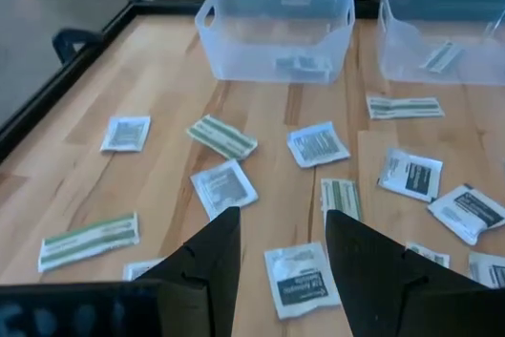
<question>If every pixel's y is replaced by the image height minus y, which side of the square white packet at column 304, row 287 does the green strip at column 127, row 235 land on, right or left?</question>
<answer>left</answer>
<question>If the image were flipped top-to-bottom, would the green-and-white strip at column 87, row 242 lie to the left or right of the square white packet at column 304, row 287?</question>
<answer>left</answer>
